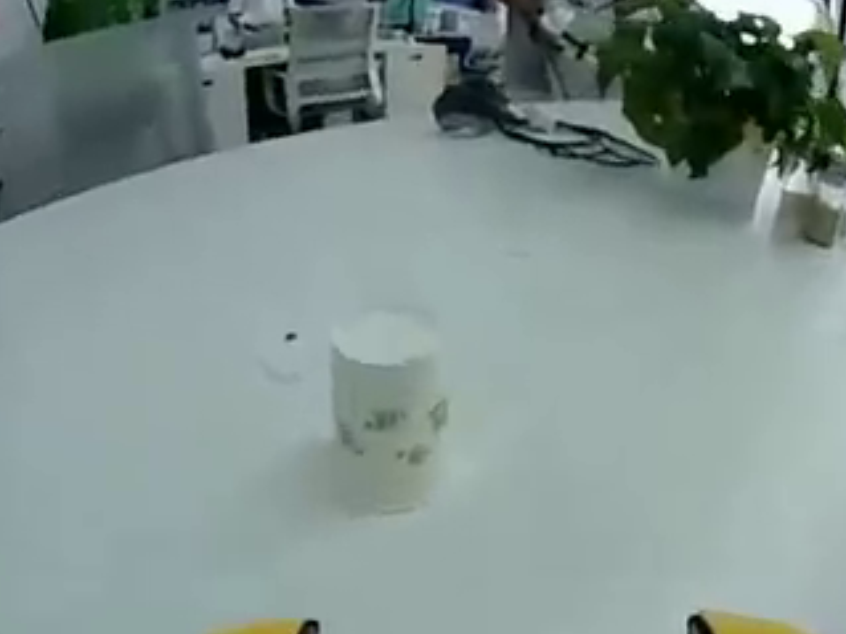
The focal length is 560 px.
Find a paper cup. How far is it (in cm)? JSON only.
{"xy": [385, 362], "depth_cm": 23.5}
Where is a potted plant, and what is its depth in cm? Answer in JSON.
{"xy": [714, 86], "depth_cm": 55.1}
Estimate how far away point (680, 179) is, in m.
0.758
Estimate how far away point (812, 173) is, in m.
0.648
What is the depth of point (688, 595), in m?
0.242
